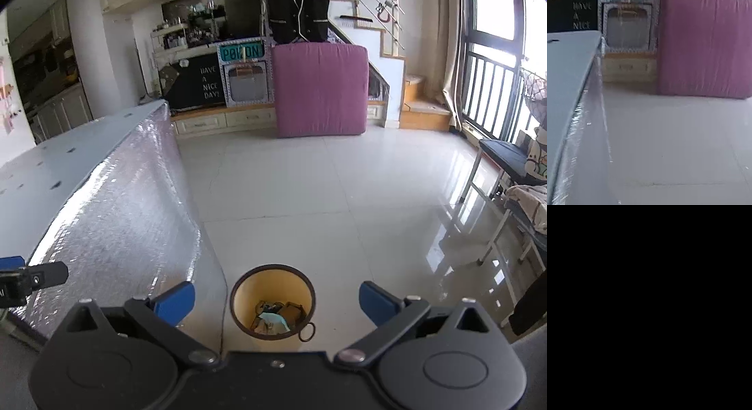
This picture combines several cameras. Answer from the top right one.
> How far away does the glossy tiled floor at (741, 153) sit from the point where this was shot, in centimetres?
155.4 cm.
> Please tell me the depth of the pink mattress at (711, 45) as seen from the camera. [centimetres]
196.8 cm.
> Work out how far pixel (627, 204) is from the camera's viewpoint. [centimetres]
118.1 cm.
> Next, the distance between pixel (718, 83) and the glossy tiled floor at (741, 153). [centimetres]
67.9 cm.
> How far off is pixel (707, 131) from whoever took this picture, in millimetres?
1741 mm.
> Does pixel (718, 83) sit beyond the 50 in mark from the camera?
Yep.
